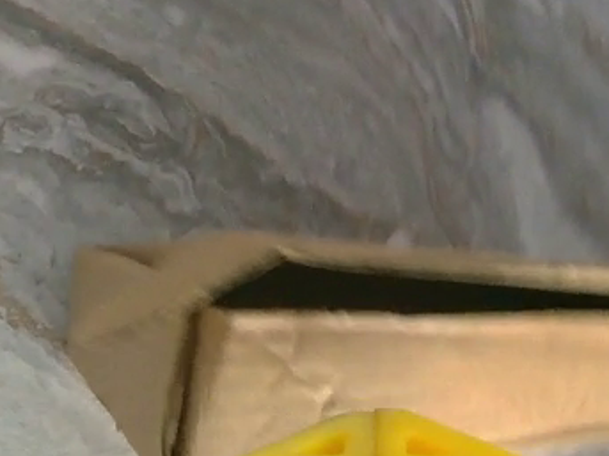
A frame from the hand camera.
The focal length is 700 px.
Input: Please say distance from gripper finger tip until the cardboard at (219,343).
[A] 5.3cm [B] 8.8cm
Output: [B]
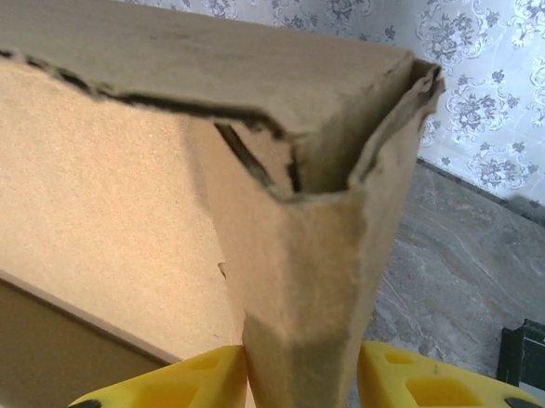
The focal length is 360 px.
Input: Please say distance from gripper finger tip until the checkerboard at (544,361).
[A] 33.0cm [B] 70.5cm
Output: [A]
